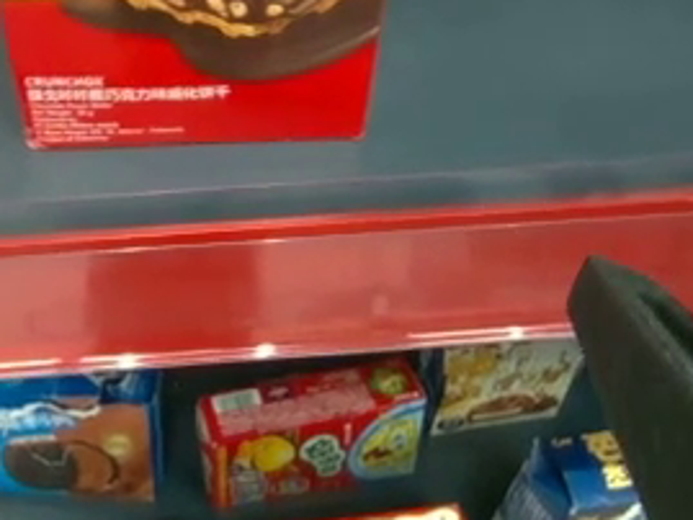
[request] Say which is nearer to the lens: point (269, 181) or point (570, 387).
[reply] point (269, 181)
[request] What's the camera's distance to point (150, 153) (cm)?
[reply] 24.2
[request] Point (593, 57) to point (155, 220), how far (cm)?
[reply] 14.9
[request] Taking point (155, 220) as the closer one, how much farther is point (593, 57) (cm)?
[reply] 5.8
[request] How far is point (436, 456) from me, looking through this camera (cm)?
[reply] 64.4
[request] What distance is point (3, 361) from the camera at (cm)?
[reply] 22.8
